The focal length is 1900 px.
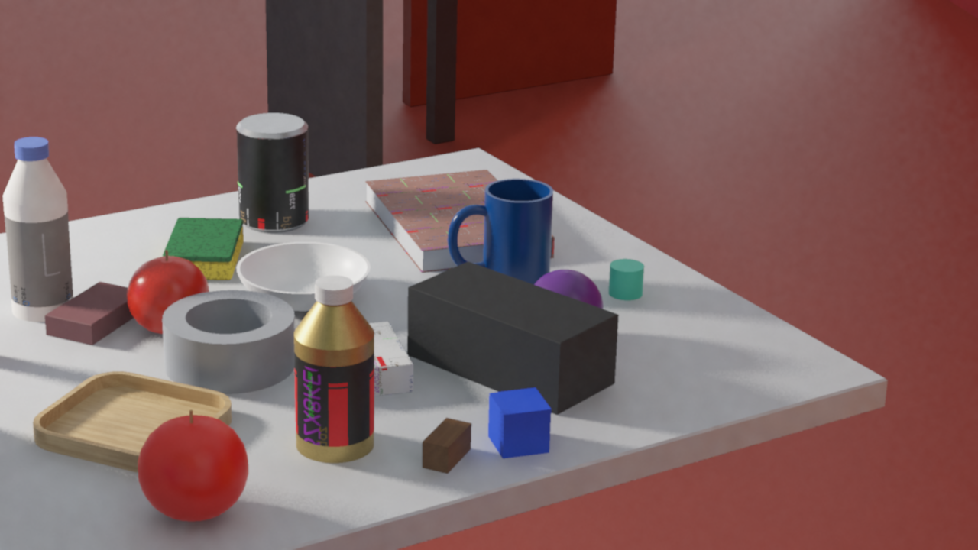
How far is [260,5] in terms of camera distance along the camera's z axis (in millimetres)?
5868

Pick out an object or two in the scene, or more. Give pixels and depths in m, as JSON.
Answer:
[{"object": "mug", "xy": [512, 228], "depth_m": 1.814}, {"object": "block", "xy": [519, 422], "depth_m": 1.541}]

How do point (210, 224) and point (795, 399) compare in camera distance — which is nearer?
point (795, 399)

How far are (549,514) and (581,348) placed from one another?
4.844 feet

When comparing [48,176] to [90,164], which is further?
[90,164]

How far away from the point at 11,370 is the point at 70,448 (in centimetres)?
17.5

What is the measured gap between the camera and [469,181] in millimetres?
2077

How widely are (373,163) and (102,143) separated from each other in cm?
80.8

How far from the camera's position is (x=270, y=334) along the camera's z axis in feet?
5.40

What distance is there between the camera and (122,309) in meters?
1.76

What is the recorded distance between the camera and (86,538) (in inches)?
55.88

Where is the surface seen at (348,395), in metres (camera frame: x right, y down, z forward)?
(-0.112, 0.096, 1.514)

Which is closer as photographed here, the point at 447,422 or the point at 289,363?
the point at 447,422

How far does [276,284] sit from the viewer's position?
1852 mm

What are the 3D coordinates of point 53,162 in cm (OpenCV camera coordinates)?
(-103.6, -26.8, 452.5)

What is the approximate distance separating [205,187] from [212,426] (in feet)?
9.90

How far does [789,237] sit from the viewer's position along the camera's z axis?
4198mm

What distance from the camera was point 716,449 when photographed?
5.314 feet
